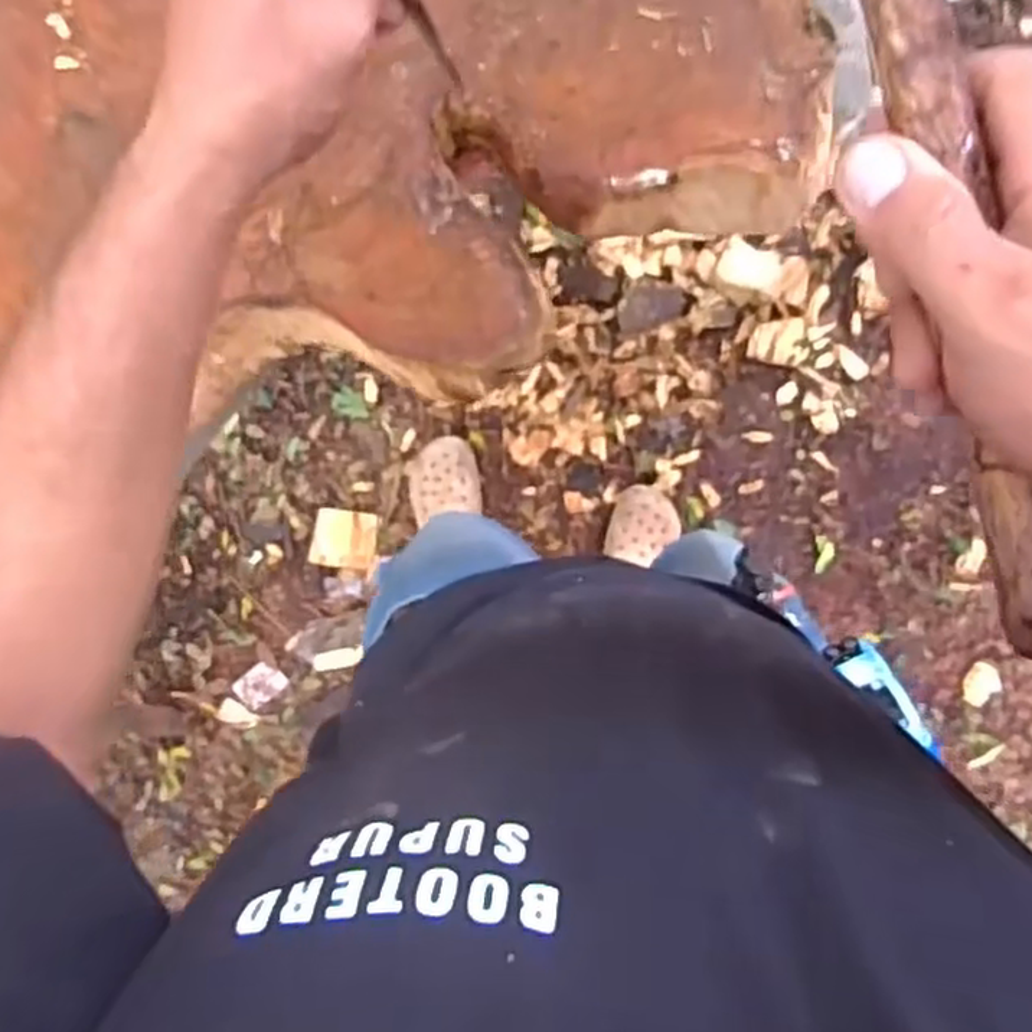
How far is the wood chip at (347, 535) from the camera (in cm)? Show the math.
Opposite edges: (309, 543), (377, 543)
True size ≈ 11.1 cm
Apparent size = 377 − 309 = 68 px
Focal length ≈ 940 px
Distance = focal length × true size / apparent size = 940 × 11.1 / 68 = 153.4 cm
